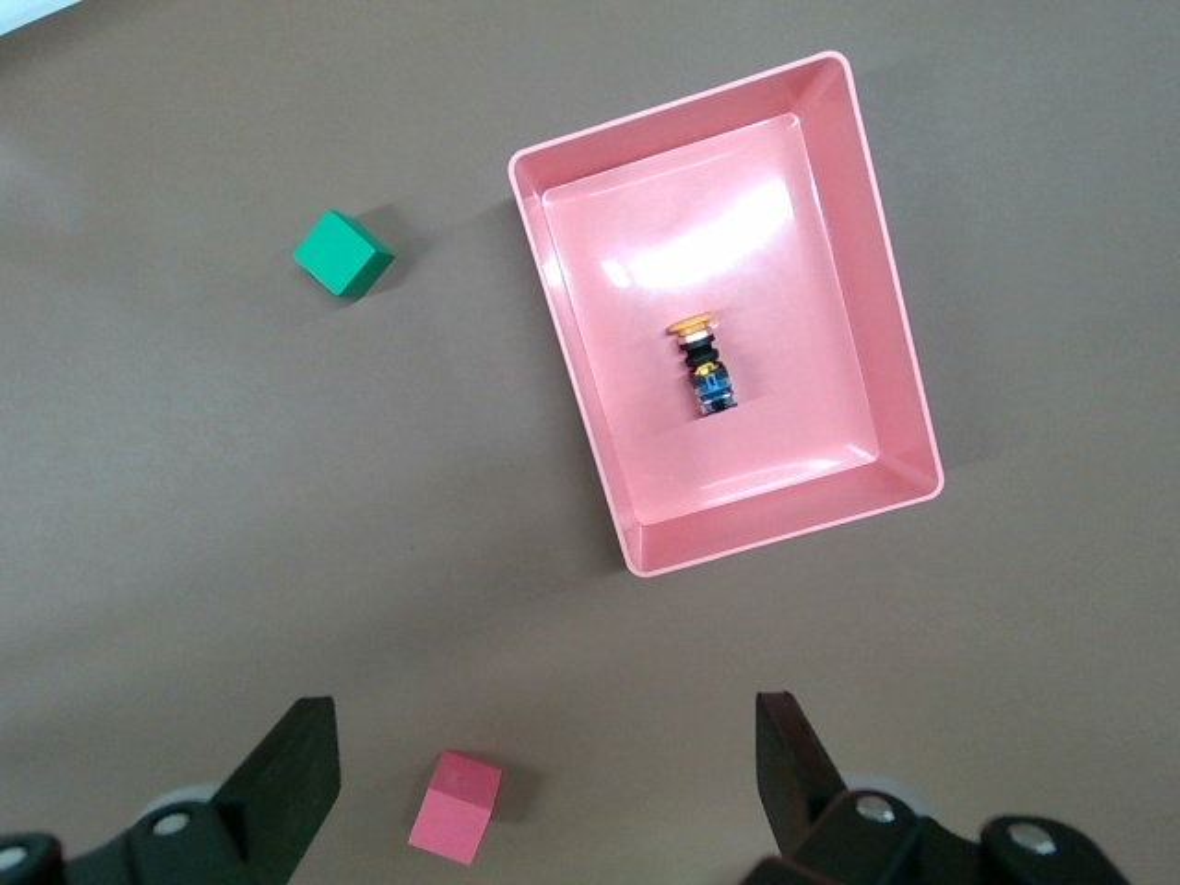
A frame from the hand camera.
Looking at this image, is the pink cube near (461, 793) placed to the right or the left of the pink bin near (727, 201)? left
Keeping the pink bin near (727, 201) where it is, which way must the green cube near (338, 249) be moved to reach it, right or left? right
Vertically in the frame, which direction is the pink bin near (727, 201) from the pink cube near (461, 793): down or up? up
in the photo, does the green cube near (338, 249) have to go down or up to get to the pink cube near (461, 793)? down
Is the green cube near (338, 249) too broad to fit between fingers with a 30 millimetres opening? Answer yes or no. yes
